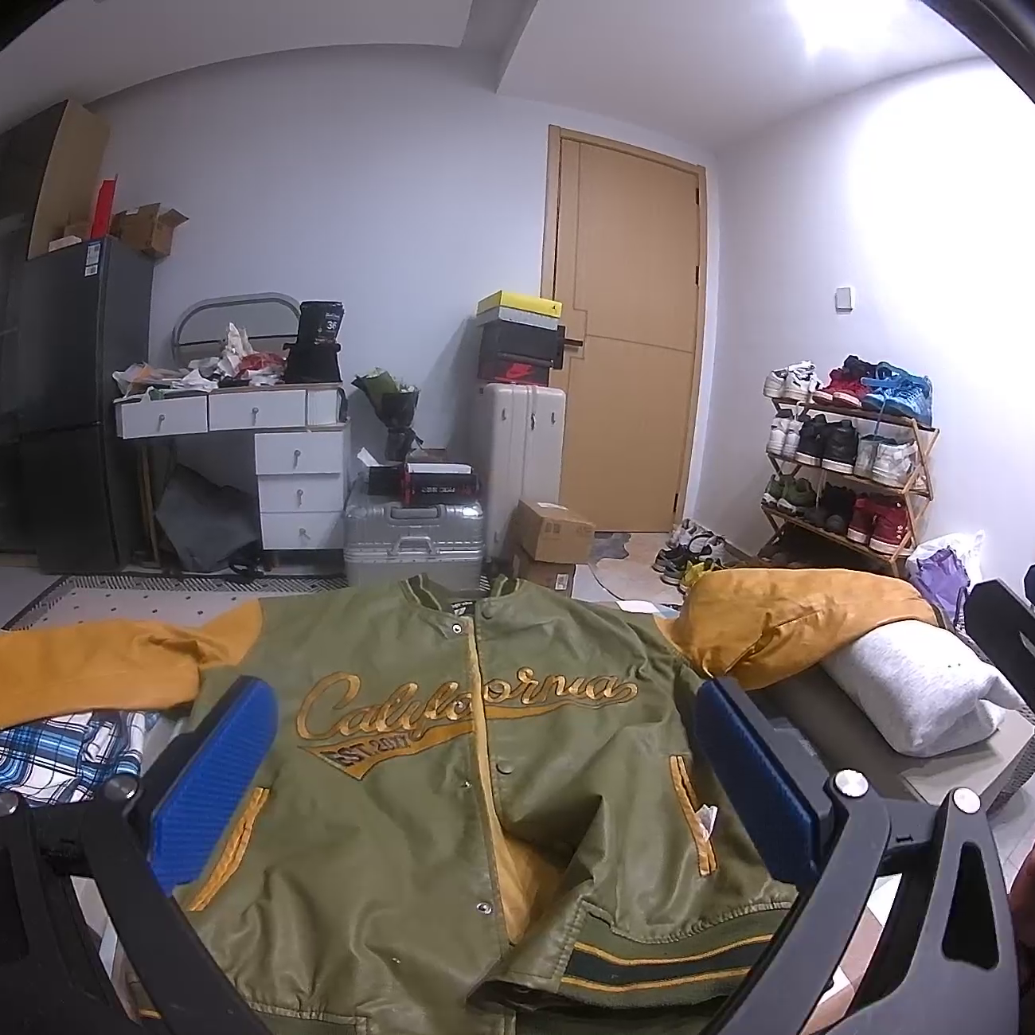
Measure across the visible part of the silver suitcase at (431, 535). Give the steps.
Real span: about 44.4 cm
Endpoints: (345, 531), (483, 538)
Span in the image = sqrt((483 - 345)^2 + (538 - 531)^2) = 138 px
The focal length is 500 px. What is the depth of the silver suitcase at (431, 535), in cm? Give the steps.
Distance from the camera = focal length * real span / span in the image = 500 * 44.4 / 138 = 160.9 cm
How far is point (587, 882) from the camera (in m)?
0.218
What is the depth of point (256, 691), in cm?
9.9
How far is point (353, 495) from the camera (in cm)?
166.2
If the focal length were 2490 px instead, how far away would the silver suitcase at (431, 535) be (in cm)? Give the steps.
Distance from the camera = focal length * real span / span in the image = 2490 * 44.4 / 138 = 801.1 cm
